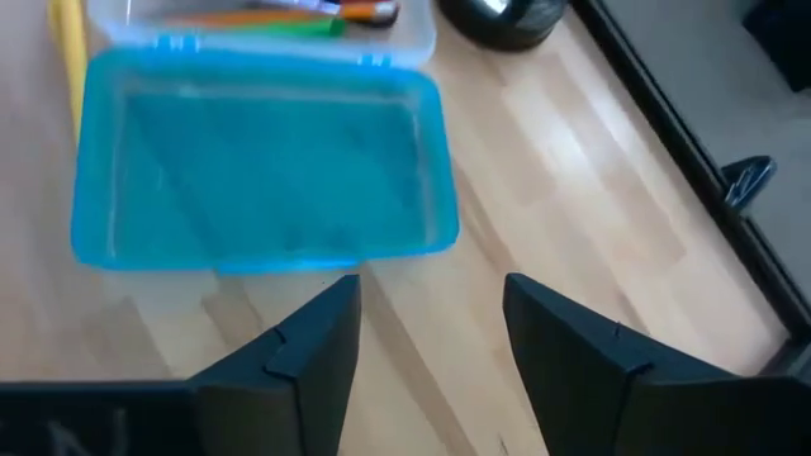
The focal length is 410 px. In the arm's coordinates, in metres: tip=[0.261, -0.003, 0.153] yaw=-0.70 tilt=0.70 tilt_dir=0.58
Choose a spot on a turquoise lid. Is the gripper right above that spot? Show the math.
Turquoise lid: pixel (260, 160)
Spot straight below the gripper: (358, 334)
Gap right in the image ≈ -0.072 m
Gap up in the image ≈ 0.112 m
Image right, in the arm's axes = (cos(yaw), sin(yaw)) = (cos(-0.70), sin(-0.70)) = (0.765, -0.644)
Image up, in the arm's axes = (-sin(yaw), cos(yaw)) = (0.644, 0.765)
Move = gap right * image right + gap up * image up = -0.072 * (0.765, -0.644) + 0.112 * (0.644, 0.765) = (0.017, 0.132) m
Target = tip + move = (0.261, -0.003) + (0.017, 0.132) = (0.278, 0.129) m
Distance to move = sqrt(0.017^2 + 0.132^2) = 0.133 m
Lined up (within 0.02 m)? 0.133 >= 0.02, so no
